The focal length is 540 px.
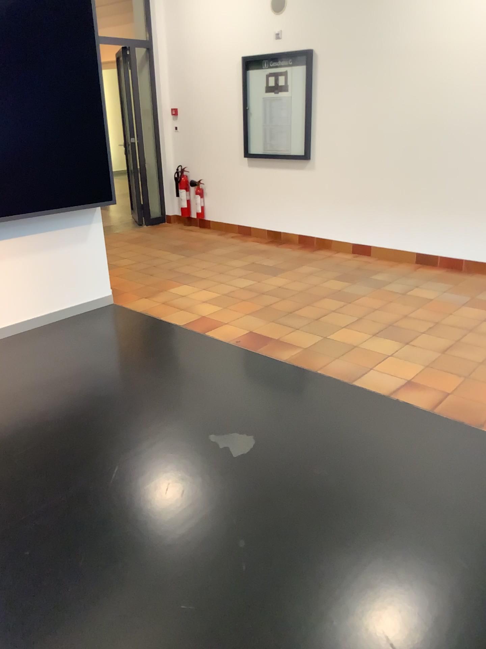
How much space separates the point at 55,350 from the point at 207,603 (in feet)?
7.81

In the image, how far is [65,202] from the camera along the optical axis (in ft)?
12.5

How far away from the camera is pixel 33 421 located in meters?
2.85

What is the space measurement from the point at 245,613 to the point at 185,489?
0.67 m

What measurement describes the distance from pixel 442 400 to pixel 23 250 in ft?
9.87

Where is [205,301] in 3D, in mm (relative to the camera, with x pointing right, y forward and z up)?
(-314, 4566, 133)

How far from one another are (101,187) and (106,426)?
6.63 feet

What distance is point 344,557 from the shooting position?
1938 mm

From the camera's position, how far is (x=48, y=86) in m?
3.56

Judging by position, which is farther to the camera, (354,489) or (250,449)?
(250,449)

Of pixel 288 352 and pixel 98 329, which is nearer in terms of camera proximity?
pixel 288 352

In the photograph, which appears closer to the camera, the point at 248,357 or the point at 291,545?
the point at 291,545

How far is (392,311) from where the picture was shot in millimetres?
4258

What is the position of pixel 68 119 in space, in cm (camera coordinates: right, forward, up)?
(-121, 373, 138)

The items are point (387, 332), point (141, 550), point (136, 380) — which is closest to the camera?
point (141, 550)

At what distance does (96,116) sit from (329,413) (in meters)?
2.67

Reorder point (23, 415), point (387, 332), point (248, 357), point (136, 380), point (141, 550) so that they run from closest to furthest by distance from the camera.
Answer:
point (141, 550) → point (23, 415) → point (136, 380) → point (248, 357) → point (387, 332)

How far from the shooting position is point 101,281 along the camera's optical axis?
4.54 meters

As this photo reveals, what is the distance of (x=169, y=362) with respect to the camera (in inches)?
138

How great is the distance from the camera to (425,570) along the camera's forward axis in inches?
73.9

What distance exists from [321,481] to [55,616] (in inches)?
45.4

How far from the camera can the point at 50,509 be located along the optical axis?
7.24 feet

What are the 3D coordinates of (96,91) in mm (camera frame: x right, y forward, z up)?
(-1034, 3807, 1602)
